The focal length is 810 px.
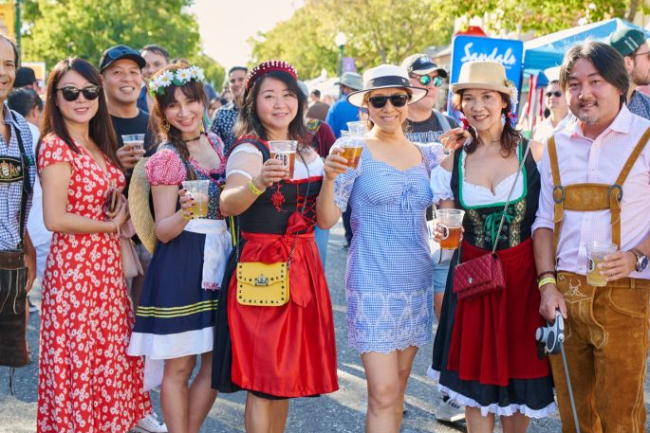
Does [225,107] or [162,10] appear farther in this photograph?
[162,10]

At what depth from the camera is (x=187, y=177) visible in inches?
164

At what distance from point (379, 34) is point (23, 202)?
3875 cm

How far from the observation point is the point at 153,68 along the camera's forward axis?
7298 mm

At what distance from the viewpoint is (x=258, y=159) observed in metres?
3.83

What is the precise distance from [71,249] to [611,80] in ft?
8.62

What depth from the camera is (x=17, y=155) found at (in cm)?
385

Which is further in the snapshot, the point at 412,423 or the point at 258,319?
the point at 412,423

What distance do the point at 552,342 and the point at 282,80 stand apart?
175cm

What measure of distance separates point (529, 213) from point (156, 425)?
270 cm

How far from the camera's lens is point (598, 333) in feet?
11.4

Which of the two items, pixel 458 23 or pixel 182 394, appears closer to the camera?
pixel 182 394

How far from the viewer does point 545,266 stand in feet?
11.9

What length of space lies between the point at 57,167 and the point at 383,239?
158cm

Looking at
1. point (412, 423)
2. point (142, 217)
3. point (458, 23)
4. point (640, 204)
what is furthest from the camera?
point (458, 23)

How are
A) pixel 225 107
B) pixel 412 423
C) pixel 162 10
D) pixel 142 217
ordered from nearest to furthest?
1. pixel 142 217
2. pixel 412 423
3. pixel 225 107
4. pixel 162 10

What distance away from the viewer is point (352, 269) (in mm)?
4006

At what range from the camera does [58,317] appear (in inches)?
156

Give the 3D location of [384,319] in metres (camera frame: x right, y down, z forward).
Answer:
(0.28, 0.49, 3.85)

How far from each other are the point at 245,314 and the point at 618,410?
1748 millimetres

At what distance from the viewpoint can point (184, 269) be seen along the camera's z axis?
13.6 feet

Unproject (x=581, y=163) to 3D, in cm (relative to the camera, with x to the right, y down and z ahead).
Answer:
(112, -23, 353)

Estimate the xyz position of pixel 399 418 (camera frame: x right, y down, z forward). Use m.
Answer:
(0.36, 0.98, 3.90)
